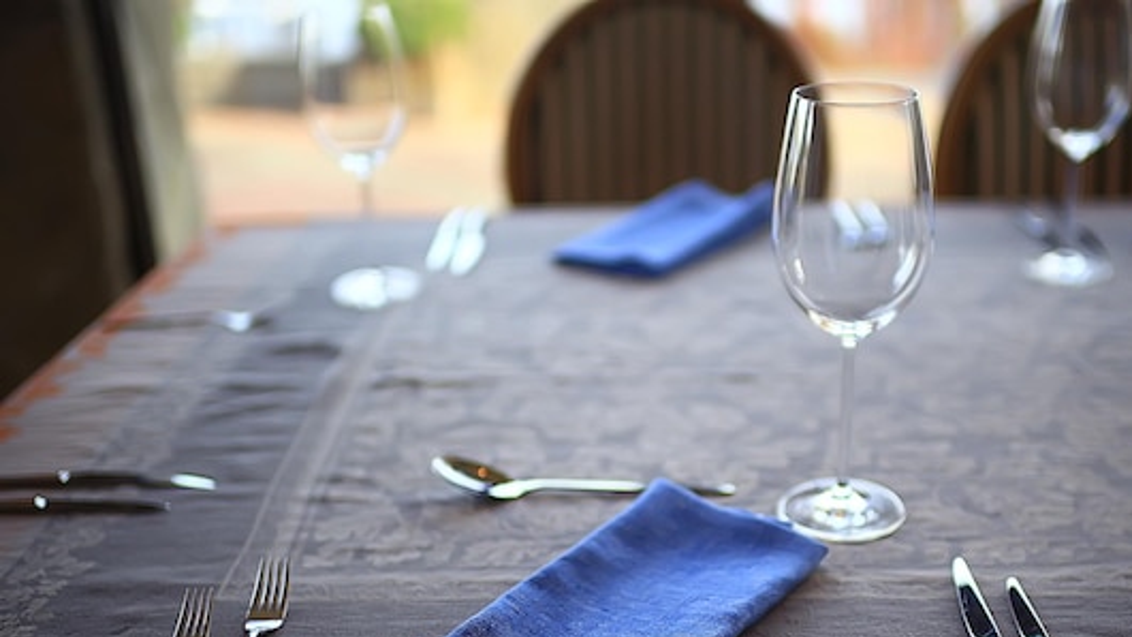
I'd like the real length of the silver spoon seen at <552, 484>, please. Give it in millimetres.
160mm.

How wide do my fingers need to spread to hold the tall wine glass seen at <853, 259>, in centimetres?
7.3cm.

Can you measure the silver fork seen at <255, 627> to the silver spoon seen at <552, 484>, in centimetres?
21.0cm.

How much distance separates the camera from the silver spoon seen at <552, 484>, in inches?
47.8in.

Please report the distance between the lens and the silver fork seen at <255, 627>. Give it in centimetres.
106.3cm.

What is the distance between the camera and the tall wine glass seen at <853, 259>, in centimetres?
111.6cm.

